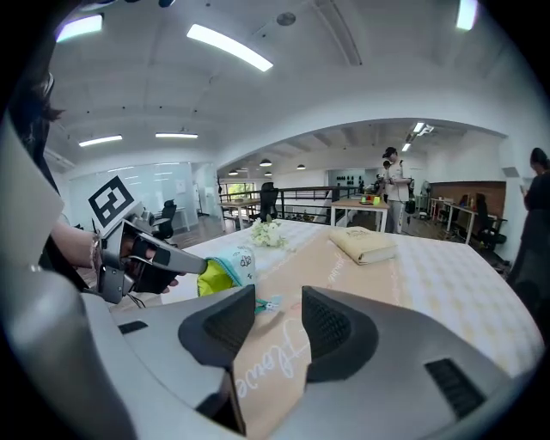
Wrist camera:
Range to the spot at pixel (170,153)? (in m) Answer: 3.76 metres
Range to the spot at pixel (374,247)? (in m) Answer: 0.34 metres
Range to the spot at pixel (325,106)? (in m) Answer: 2.09 metres
Range to the spot at pixel (186,118)? (in m) Answer: 3.10 metres
